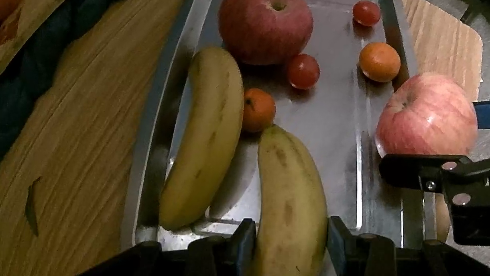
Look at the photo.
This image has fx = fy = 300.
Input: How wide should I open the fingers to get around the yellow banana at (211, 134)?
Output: 3.1 centimeters
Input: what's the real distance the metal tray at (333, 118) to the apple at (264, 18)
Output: 8.7 centimeters
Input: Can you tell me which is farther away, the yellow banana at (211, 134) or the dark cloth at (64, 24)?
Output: the dark cloth
